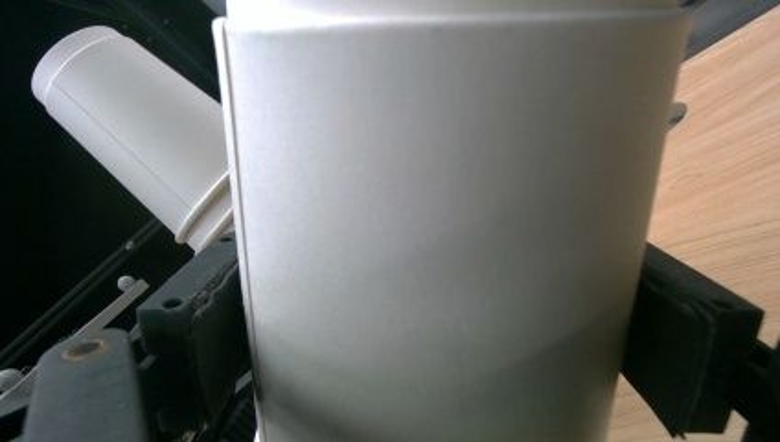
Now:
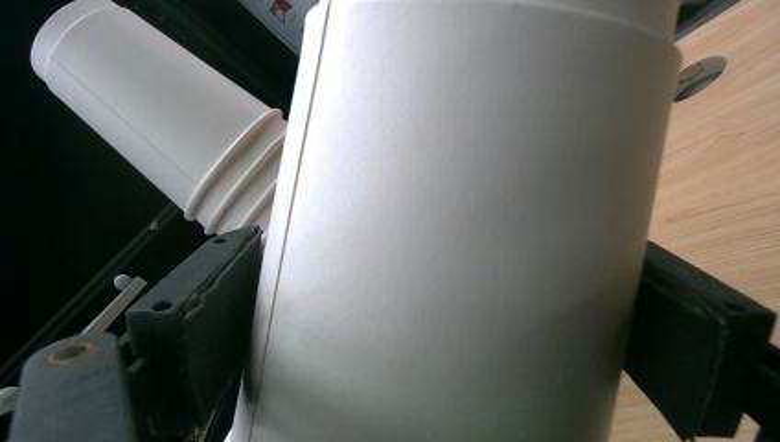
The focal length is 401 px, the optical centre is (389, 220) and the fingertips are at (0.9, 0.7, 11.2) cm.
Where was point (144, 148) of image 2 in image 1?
[139, 171]
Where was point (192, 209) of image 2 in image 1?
[184, 232]
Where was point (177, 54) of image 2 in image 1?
[175, 82]
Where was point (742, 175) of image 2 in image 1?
[703, 212]
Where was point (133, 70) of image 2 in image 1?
[132, 97]
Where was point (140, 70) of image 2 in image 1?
[140, 97]
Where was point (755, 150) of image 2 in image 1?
[714, 189]
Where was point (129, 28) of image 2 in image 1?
[130, 56]
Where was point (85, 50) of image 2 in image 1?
[86, 77]
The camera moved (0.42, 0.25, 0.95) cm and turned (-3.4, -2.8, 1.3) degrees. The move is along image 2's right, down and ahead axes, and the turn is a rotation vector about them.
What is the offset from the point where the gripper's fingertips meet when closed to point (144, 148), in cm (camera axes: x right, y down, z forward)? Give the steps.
Same point in image 1: (139, 171)
Lens distortion: small
Without the rotation = (139, 171) rotated by (3.4, 2.8, -1.3) degrees = (162, 154)
Shift in x = 162 - 144 = 18 px
Pixels from centre = 162 - 389 = -227 px
Depth = (focal length × move right - pixels from centre × move ahead) / shift = (401 × 0.42 - (-227) × 0.95) / 18 = (168.42 - (-215.65)) / 18 = 384.07 / 18 = 21.3 cm
Right of the camera = (x - centre x) × depth / focal length = (144 - 389) × 21.3 / 401 = -13.0 cm
Down from the camera = (y - centre y) × depth / focal length = (148 - 220) × 21.3 / 401 = -3.8 cm
From the fingertips = (right, down, depth) - fingertips = (-13.0, -3.8, 21.3) - (0.9, 0.7, 11.2) = (-13.9, -4.5, 10.1) cm
Between the fingers? no
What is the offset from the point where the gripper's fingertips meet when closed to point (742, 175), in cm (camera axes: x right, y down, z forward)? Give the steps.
Same point in image 1: (703, 212)
Lens distortion: small
Without the rotation = (703, 212) rotated by (3.4, 2.8, -1.3) degrees = (737, 180)
Shift in x = 737 - 742 = -5 px, too small to triangulate
Depth by eye ≈ 24.0 cm
Right of the camera ≈ 21.4 cm
Down from the camera ≈ -2.7 cm
From the fingertips = (right, down, depth) - fingertips = (21.4, -2.7, 24.0) - (0.9, 0.7, 11.2) = (20.5, -3.4, 12.8) cm
Between the fingers? no
